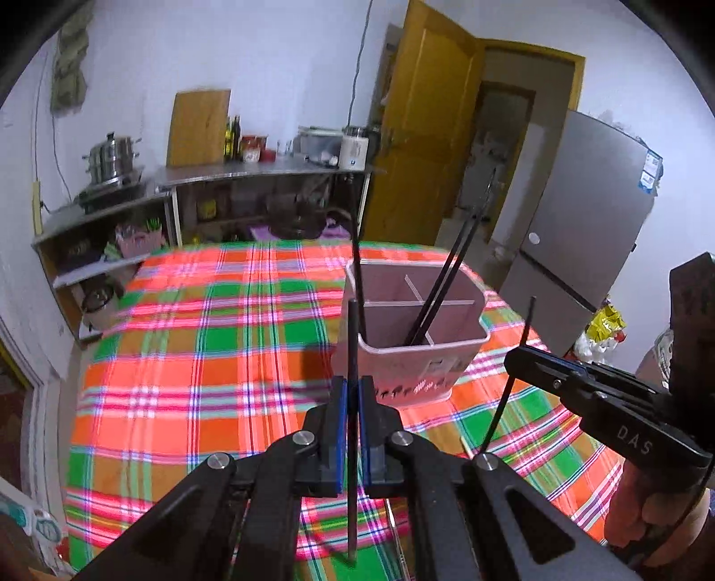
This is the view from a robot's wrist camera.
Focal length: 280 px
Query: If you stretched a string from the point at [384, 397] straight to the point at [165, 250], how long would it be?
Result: Estimated: 549 mm.
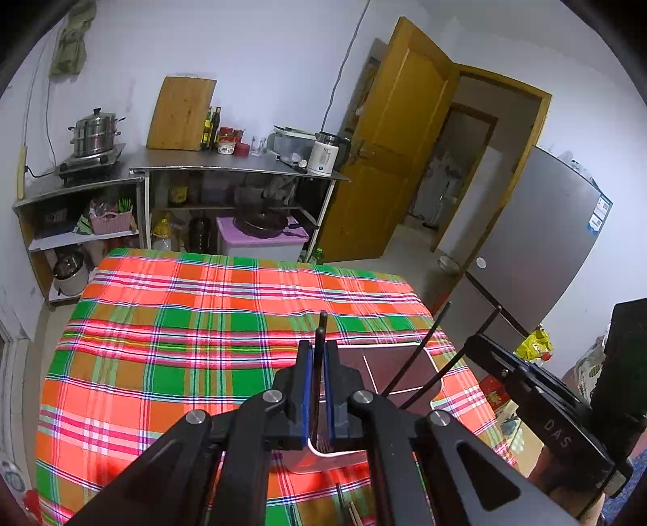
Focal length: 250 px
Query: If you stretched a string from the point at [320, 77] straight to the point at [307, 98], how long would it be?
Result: Estimated: 182 mm.
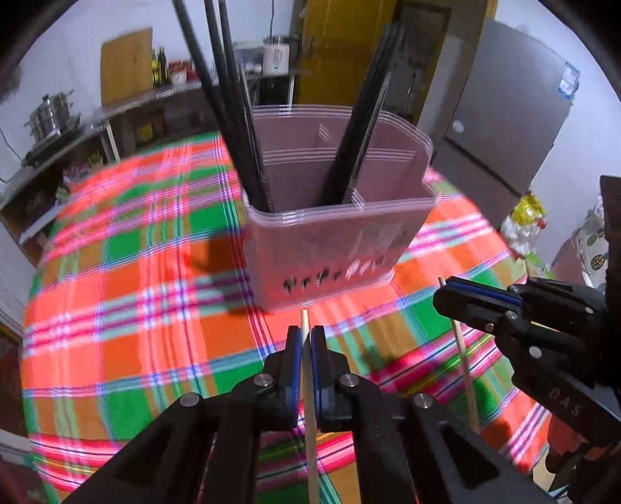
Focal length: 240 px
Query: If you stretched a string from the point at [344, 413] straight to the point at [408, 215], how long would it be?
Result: Estimated: 140 mm.
